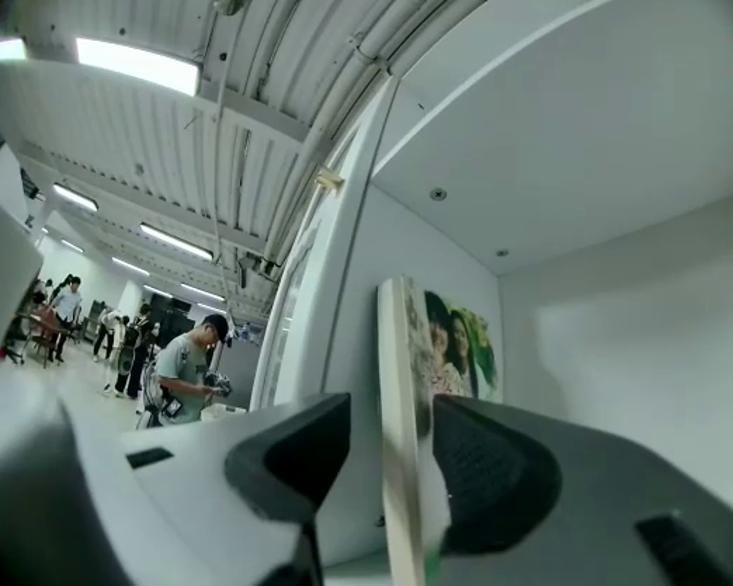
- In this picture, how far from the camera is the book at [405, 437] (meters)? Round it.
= 0.09
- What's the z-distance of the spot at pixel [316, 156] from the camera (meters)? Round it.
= 1.27
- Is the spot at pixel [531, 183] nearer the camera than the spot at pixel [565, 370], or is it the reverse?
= spot at pixel [531, 183]
